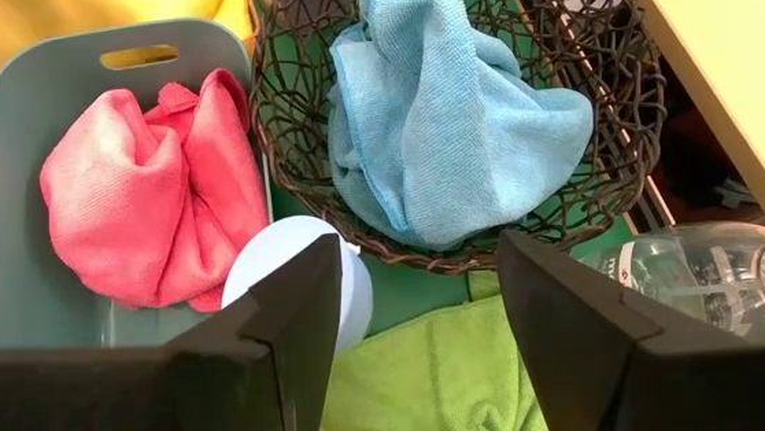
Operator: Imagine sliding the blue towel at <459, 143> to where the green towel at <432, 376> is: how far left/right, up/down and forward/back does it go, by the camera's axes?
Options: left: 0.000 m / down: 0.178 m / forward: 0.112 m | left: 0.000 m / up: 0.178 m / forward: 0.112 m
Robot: left: 0.000 m / down: 0.178 m / forward: 0.112 m
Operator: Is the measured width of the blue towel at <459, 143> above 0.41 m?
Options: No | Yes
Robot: No
